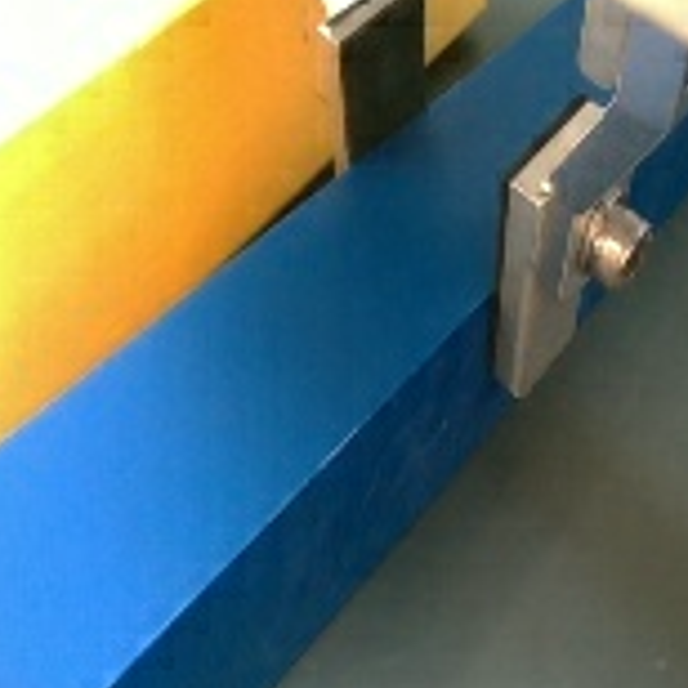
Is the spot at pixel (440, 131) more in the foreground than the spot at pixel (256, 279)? no
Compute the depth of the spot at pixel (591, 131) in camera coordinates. The camera is 10.7 cm from the spot at pixel (591, 131).
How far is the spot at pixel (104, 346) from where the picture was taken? The camera is 15.8 cm from the spot at pixel (104, 346).
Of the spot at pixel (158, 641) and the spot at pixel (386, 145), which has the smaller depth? The spot at pixel (158, 641) is nearer the lens.
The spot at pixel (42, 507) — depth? It's 10.2 cm away.
